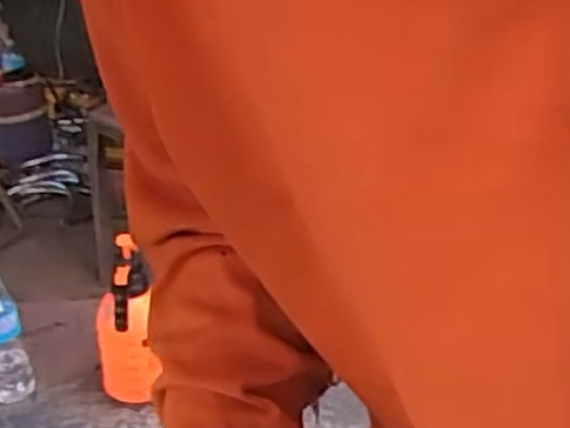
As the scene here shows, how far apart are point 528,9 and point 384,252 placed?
9.3 cm

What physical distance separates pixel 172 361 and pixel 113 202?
168.0 centimetres

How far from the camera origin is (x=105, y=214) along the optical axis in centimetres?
203.6

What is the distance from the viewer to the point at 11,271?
2.302 meters

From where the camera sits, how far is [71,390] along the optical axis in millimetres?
1695

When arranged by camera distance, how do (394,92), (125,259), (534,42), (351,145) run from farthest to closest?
(125,259), (351,145), (394,92), (534,42)

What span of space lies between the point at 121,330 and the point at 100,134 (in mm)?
599

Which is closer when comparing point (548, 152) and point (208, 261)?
point (548, 152)

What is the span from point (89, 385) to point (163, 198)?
54.11 inches

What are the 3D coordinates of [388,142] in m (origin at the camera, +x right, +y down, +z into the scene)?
(0.025, -0.017, 0.210)

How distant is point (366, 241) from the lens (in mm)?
248

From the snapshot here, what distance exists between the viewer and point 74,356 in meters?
2.042

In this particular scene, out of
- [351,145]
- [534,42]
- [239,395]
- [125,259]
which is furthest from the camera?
[125,259]

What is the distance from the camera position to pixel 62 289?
2371 millimetres

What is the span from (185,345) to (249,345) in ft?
0.109

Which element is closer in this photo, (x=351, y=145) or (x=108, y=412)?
(x=351, y=145)

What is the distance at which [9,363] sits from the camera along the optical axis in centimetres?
171.4

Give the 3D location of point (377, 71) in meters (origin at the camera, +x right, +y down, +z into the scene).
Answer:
(0.021, -0.032, 0.199)

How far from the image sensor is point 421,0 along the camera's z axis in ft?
0.583

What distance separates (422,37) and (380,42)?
1.4 cm

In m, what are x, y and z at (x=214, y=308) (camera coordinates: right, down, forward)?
(-0.033, 0.044, 0.419)

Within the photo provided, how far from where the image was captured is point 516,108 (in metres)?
0.179
